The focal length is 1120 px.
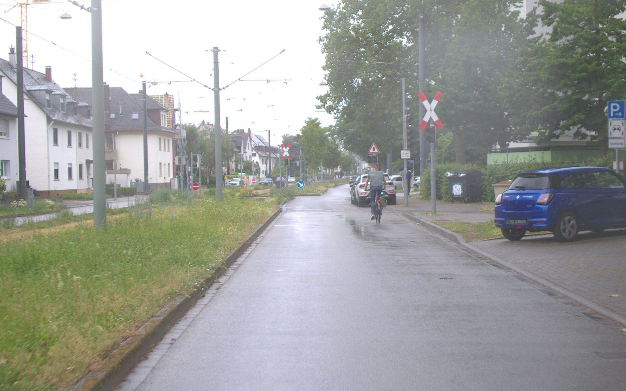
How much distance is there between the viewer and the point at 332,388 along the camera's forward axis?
8.04m

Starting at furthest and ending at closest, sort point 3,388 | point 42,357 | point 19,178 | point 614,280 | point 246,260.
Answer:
point 19,178 > point 246,260 > point 614,280 > point 42,357 > point 3,388

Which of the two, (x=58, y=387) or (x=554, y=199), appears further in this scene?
(x=554, y=199)

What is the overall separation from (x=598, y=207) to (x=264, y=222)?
1100 cm

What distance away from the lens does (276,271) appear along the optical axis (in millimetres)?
17637

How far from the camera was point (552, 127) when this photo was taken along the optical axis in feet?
161

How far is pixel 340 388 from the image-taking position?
317 inches

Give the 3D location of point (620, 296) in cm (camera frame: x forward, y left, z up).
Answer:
(1321, -366, -123)

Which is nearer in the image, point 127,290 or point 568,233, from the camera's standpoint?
point 127,290

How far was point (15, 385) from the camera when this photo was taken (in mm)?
6868

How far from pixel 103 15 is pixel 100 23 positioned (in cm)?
20

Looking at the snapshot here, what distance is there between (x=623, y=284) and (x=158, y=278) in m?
6.02

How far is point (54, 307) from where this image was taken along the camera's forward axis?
10613 millimetres

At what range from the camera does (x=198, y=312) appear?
12257 mm

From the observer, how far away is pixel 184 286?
13202 millimetres

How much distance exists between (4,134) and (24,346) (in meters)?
68.6

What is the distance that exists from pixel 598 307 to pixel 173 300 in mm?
4768

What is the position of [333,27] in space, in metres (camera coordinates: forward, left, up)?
(74.06, -1.50, 10.80)

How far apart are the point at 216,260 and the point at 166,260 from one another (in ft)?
5.35

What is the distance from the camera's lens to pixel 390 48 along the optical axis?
72.9 m

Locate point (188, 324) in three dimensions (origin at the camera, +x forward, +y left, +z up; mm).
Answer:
(11184, 1229, -1323)

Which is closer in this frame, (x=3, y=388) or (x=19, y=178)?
(x=3, y=388)

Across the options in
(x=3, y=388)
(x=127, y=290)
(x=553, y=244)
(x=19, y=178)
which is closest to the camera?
(x=3, y=388)
